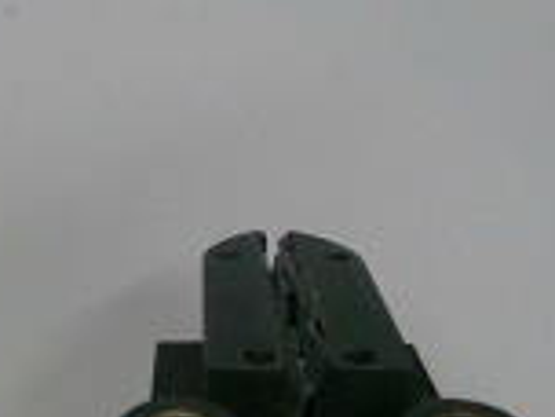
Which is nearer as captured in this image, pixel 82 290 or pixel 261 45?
pixel 82 290

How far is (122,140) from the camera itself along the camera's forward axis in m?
0.137

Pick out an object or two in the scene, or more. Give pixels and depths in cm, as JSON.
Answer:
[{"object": "white top panel", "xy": [334, 53], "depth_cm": 16.1}]

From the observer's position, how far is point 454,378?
10.6 centimetres

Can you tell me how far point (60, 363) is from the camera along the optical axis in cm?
10.5

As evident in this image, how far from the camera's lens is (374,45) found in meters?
0.164

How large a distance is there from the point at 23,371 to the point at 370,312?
0.049m

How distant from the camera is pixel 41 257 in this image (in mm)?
117

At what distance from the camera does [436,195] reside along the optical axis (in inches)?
5.38

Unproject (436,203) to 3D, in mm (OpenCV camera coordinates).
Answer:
(26, -1, 135)

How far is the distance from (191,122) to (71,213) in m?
0.030

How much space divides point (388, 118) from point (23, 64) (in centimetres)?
7.0

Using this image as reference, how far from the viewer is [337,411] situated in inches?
2.95

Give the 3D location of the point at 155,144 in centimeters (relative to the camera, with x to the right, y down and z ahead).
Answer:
(-2.2, -1.1, 13.8)

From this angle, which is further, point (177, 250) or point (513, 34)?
point (513, 34)

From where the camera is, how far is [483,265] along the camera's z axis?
0.127 meters

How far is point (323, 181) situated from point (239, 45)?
39 millimetres

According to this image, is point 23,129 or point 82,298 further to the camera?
point 23,129
